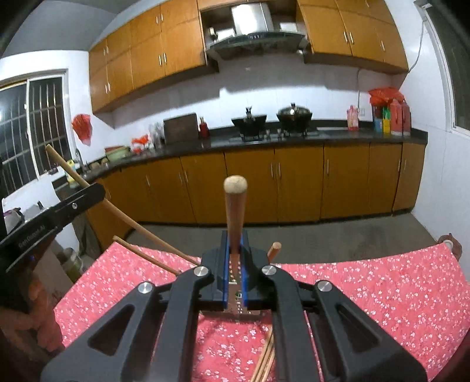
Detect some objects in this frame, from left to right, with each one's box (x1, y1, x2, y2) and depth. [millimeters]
- dark cutting board: [163, 113, 198, 144]; 1830 mm
- red bottle: [199, 117, 209, 138]; 1796 mm
- black wok with lid: [231, 107, 267, 138]; 1408 mm
- gas stove: [240, 134, 266, 142]; 1442 mm
- black wok with lid: [276, 103, 312, 133]; 1328 mm
- pink plastic bottle: [347, 105, 359, 131]; 1371 mm

